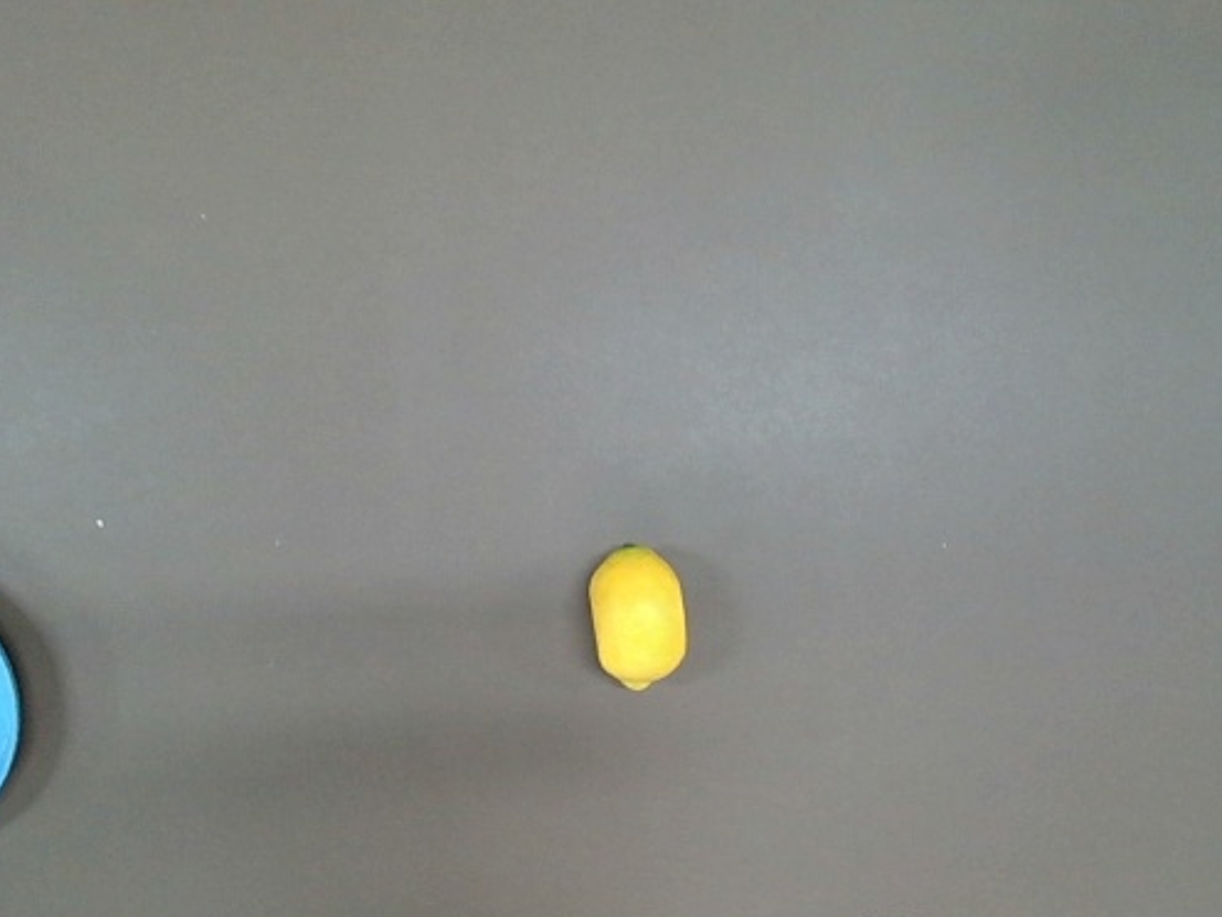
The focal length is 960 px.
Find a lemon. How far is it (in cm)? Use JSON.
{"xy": [636, 595], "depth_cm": 58.1}
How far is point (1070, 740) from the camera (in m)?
0.647
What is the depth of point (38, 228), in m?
0.600
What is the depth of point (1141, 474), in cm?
62.2
